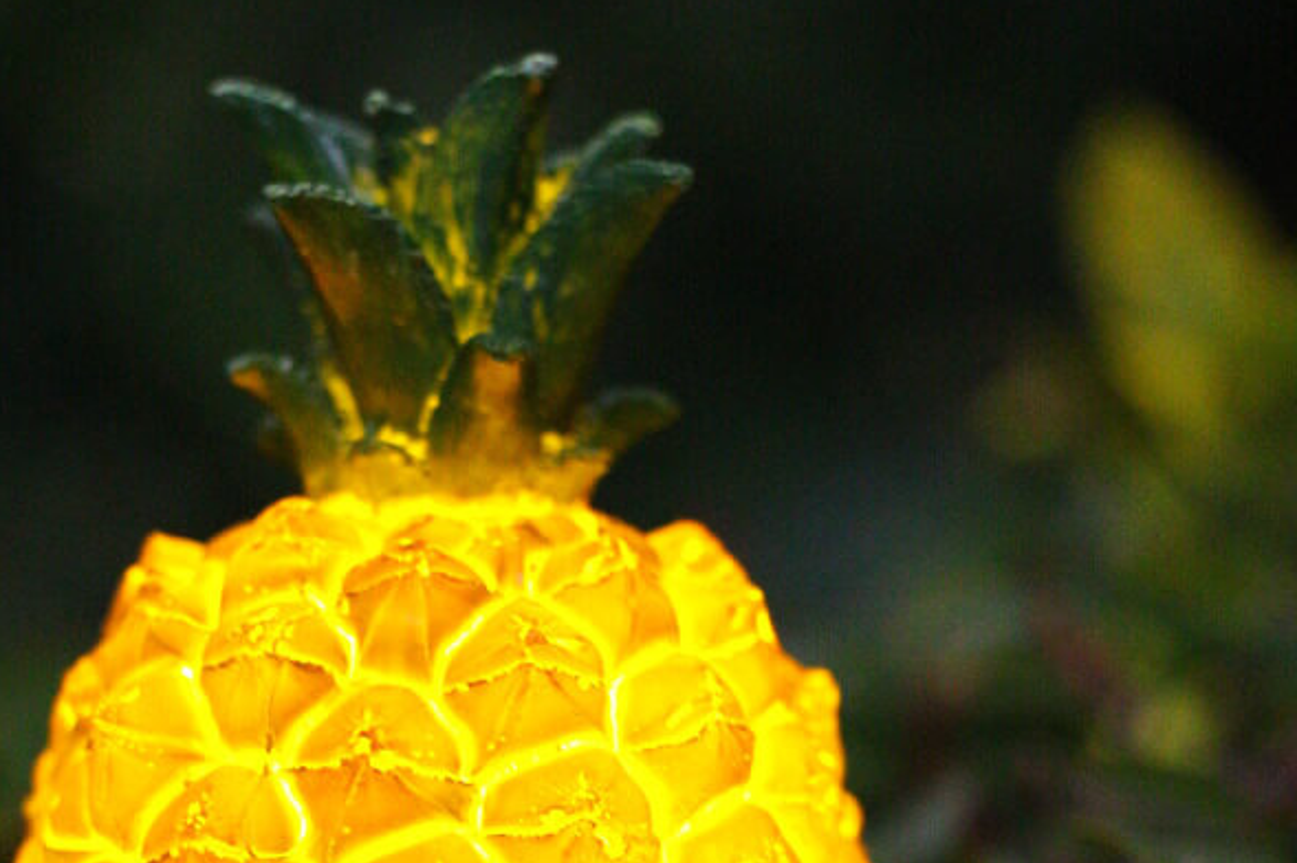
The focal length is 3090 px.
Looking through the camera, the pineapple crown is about 0.28 m away.
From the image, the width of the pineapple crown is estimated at 0.04 m.
